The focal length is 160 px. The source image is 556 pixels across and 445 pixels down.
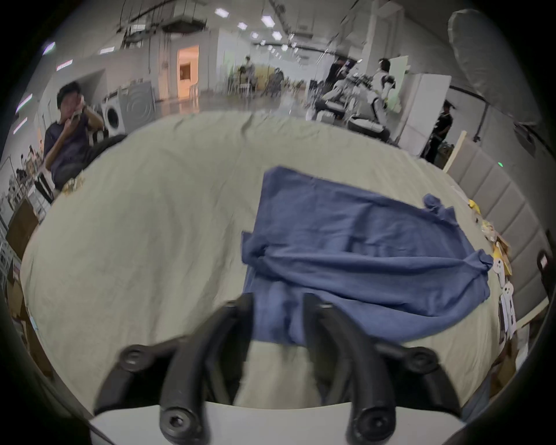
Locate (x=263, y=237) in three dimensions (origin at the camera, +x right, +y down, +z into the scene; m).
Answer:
(-0.018, 0.017, 0.199)

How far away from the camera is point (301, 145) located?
1.401 feet

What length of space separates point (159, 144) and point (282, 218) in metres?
0.47

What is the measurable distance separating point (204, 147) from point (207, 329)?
1.372ft

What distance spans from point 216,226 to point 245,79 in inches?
238.67

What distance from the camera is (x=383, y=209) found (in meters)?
0.27

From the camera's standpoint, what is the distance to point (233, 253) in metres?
0.18

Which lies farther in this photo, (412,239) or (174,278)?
(412,239)

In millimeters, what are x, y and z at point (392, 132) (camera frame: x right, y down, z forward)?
(2530, -2005, 2709)

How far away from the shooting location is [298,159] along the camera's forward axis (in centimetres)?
36.2

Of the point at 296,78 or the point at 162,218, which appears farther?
the point at 296,78

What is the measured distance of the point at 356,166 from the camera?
1.293 feet

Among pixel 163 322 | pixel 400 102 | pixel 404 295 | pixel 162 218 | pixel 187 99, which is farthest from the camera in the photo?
pixel 187 99

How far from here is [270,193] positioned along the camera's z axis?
0.849 ft

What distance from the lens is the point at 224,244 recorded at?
19.1cm

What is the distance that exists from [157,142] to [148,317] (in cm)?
52.3

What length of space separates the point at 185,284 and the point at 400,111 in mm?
4204

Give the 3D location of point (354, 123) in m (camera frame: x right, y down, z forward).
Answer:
(1.244, -1.621, 2.181)

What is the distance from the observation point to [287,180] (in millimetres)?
279

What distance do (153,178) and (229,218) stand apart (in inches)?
8.31

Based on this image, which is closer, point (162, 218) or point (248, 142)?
point (162, 218)

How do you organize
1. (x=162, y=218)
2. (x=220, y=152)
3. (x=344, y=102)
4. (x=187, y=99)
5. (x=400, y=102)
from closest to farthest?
(x=162, y=218), (x=220, y=152), (x=400, y=102), (x=344, y=102), (x=187, y=99)

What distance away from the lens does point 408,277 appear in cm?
15.8
